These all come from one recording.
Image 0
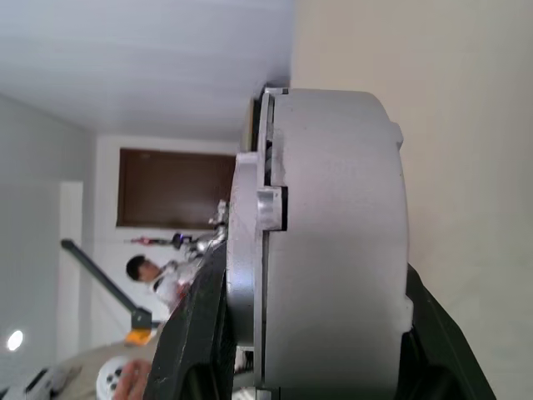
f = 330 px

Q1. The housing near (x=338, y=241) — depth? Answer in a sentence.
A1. It's roughly 6.0 cm from the lens.

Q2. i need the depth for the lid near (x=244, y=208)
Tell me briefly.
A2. Roughly 7.2 cm.

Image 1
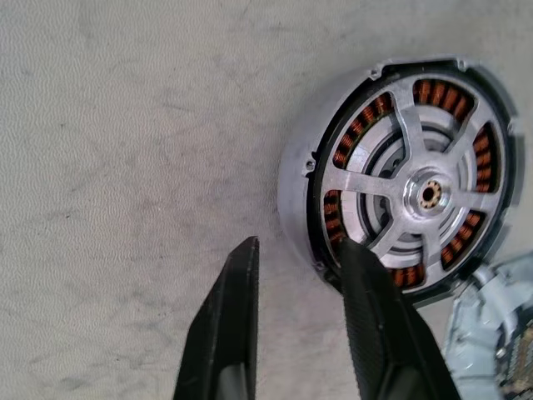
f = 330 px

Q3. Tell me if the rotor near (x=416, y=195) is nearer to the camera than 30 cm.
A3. yes

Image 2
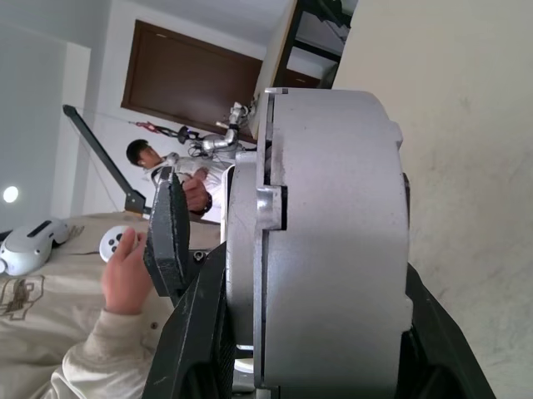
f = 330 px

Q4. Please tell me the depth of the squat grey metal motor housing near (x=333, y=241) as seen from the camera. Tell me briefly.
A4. Estimated at 6.0 cm.

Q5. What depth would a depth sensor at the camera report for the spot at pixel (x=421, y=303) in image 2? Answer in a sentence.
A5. The depth is 7.0 cm.

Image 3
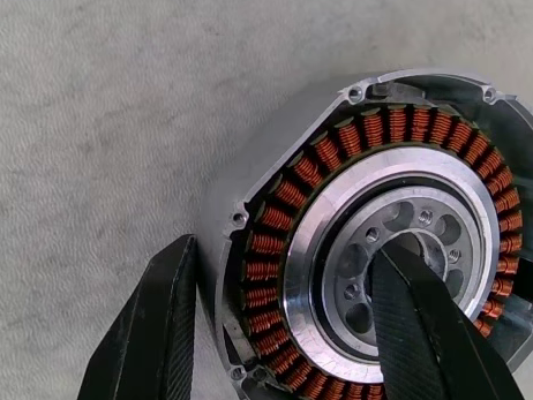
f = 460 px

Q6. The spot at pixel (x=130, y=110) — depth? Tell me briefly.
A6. 10.3 cm, roughly.

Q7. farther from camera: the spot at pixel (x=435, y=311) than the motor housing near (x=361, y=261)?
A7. no

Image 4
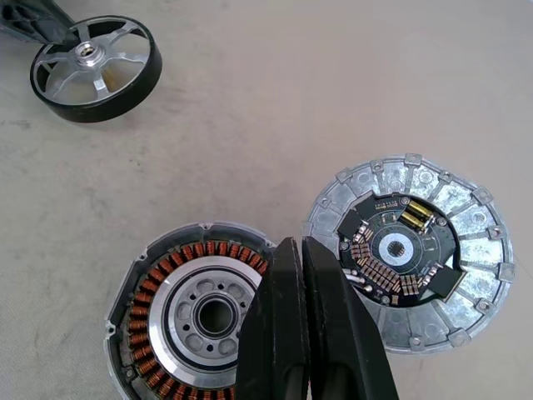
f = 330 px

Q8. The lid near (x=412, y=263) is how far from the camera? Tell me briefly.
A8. About 13.1 cm from the camera.

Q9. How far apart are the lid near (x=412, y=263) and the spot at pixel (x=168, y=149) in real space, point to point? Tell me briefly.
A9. Around 17.1 cm, point to point.

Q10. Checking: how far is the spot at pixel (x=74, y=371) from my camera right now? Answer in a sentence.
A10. Its depth is about 15.1 cm.

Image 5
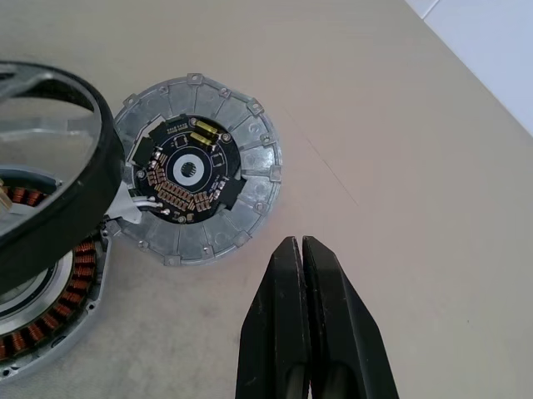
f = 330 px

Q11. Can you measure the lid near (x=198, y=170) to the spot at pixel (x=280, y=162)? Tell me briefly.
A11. ~3.9 cm

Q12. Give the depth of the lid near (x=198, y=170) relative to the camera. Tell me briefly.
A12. Somewhere near 15.4 cm.

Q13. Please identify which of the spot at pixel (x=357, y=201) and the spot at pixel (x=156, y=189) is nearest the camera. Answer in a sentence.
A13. The spot at pixel (x=156, y=189) is nearer the lens.

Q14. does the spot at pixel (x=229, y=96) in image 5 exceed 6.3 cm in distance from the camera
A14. yes

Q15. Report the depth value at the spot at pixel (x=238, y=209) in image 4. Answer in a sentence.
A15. It's about 21.1 cm away.

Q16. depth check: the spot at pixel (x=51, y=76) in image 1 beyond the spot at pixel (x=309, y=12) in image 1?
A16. no

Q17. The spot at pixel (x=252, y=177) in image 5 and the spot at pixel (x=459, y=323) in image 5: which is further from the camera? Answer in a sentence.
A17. I'd go with the spot at pixel (x=459, y=323) in image 5.

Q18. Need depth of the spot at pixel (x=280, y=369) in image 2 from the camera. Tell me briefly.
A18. 6.1 cm, roughly.

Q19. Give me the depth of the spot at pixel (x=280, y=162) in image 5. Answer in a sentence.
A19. It's 14.8 cm away.

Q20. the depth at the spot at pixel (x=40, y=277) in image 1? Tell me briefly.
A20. Looks like 11.5 cm.

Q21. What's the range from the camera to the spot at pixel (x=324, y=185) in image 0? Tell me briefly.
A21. Estimated at 6.2 cm.

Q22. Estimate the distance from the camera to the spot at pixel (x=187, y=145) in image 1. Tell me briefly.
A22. 12.0 cm or so.

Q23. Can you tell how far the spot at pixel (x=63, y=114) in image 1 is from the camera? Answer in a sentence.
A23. I'd estimate 10.5 cm.

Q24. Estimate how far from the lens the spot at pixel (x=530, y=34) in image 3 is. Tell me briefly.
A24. Around 16.2 cm.

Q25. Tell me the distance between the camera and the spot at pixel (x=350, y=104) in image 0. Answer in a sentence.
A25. The camera is 7.5 cm from the spot at pixel (x=350, y=104) in image 0.

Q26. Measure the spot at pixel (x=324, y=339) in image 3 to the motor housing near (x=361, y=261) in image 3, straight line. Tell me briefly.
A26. About 1.9 cm, straight-line.

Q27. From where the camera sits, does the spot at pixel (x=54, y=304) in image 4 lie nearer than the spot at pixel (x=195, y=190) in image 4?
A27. yes

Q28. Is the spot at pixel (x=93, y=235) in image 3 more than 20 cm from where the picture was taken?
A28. no

